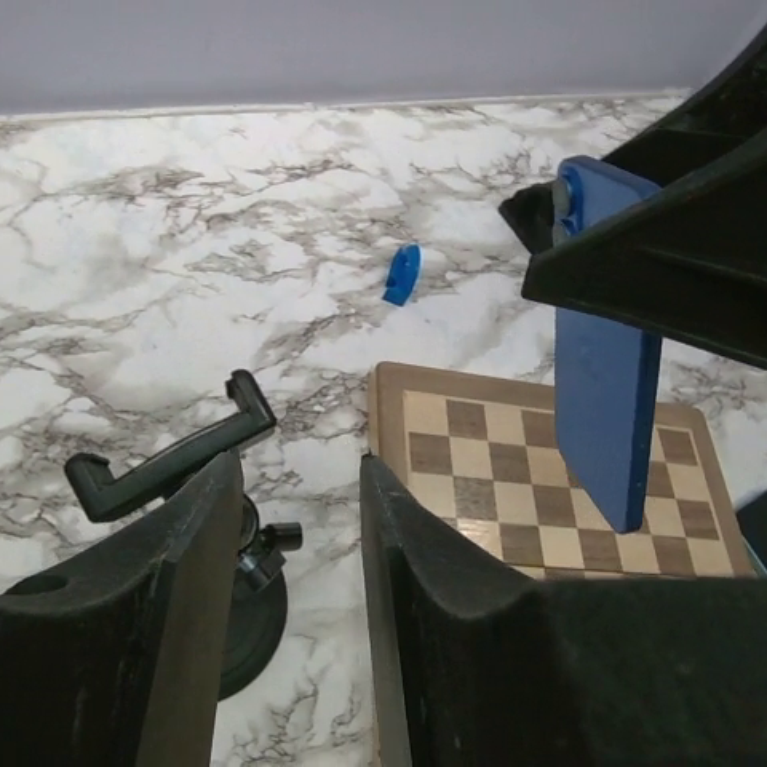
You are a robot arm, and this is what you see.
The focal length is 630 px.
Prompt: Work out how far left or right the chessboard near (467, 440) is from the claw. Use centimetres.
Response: Probably 10.7 centimetres right.

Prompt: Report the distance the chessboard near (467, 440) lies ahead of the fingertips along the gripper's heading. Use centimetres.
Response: 18.0 centimetres or so.

